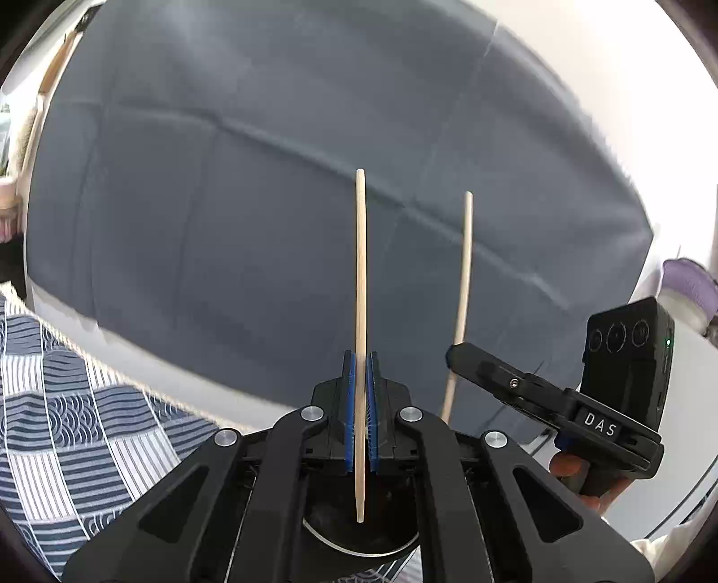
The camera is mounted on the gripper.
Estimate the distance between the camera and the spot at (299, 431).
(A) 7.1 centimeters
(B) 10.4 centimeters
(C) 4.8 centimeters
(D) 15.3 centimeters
A
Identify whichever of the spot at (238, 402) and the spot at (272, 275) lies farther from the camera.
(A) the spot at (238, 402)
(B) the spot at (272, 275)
A
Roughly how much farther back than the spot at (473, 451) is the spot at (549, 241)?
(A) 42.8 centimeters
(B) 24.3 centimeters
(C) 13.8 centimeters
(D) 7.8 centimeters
B
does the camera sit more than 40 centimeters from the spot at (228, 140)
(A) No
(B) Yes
A
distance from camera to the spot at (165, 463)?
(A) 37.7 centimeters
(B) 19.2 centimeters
B
